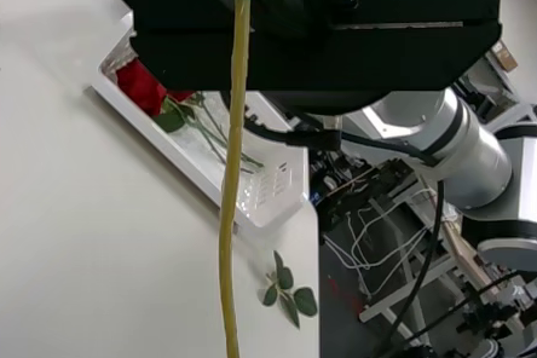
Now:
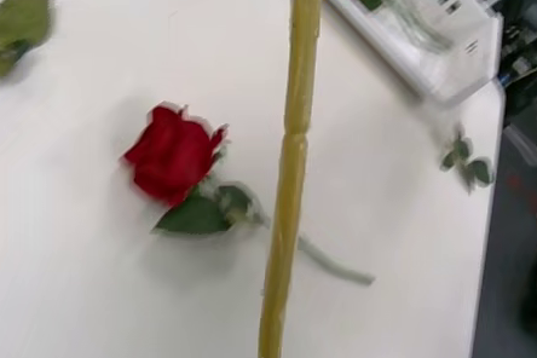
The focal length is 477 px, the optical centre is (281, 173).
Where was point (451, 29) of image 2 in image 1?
[261, 150]
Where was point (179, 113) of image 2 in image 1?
out of view
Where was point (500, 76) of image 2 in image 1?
[311, 196]
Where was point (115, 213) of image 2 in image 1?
out of view
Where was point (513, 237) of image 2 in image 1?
[340, 346]
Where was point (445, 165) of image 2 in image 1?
[268, 299]
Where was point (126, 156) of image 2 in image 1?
out of view
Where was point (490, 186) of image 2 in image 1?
[316, 318]
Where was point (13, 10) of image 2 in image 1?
out of view
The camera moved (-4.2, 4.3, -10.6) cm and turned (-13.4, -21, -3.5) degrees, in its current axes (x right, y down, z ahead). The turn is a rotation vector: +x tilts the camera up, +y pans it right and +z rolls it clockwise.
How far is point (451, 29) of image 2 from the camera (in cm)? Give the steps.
In image 1: (261, 150)
Lens distortion: small
With the camera's turn undone = (261, 150) rotated by (13.4, 21, 3.5) degrees = (451, 33)
Disparity in y = 33 - 29 = 4 px, too small to triangulate
Depth by eye ≈ 96.3 cm
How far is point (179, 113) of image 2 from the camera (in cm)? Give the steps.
In image 1: out of view, so can't triangulate
Depth by eye ≈ 39.7 cm
